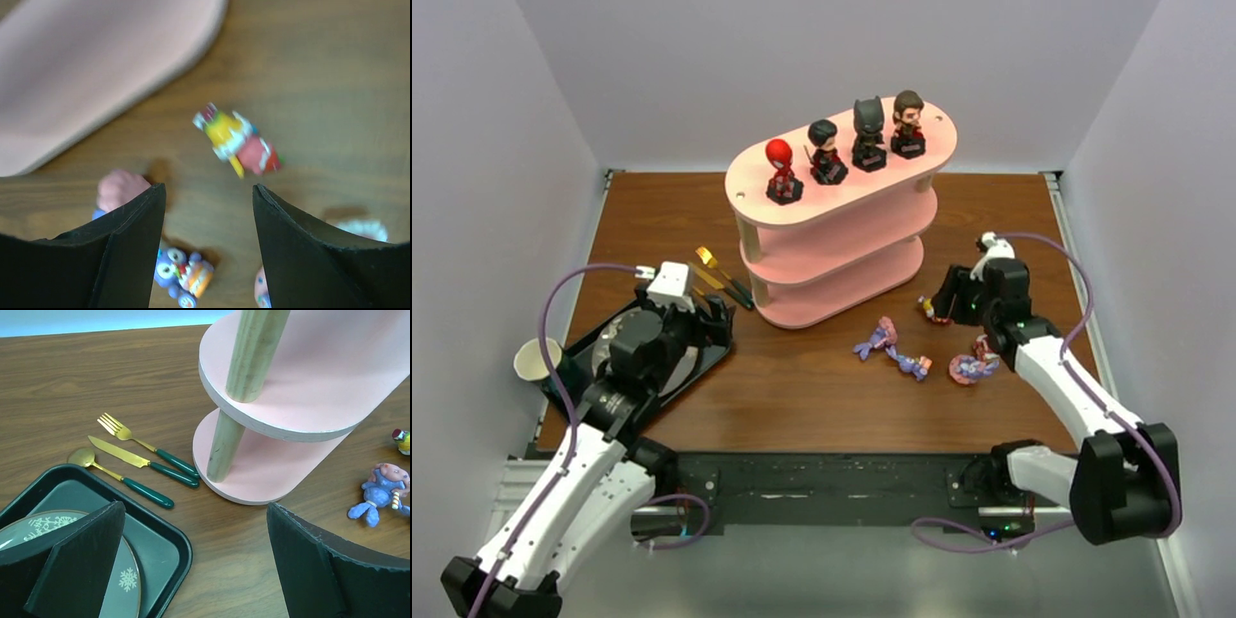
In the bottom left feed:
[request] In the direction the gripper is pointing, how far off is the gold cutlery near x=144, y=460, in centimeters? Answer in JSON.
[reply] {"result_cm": 18.3}
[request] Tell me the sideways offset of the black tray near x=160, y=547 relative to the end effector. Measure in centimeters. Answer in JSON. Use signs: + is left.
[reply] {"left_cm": 5.6}
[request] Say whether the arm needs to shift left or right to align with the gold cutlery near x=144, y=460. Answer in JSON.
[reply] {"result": "left"}
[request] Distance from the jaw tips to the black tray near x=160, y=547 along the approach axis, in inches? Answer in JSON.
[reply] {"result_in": 2.3}
